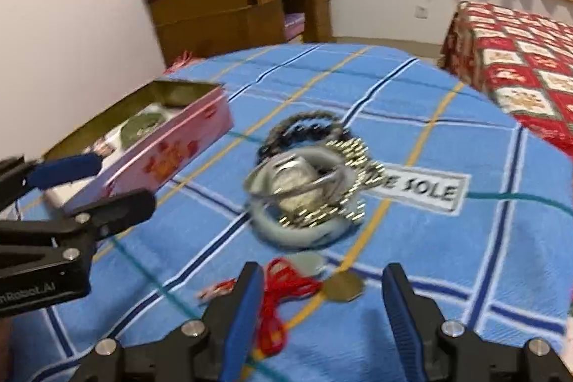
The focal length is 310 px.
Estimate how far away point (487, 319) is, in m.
0.117
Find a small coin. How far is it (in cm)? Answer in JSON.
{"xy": [343, 288], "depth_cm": 15.7}
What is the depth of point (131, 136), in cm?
31.5
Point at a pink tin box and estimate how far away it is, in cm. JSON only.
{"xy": [147, 137], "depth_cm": 22.2}
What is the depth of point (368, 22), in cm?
201.4
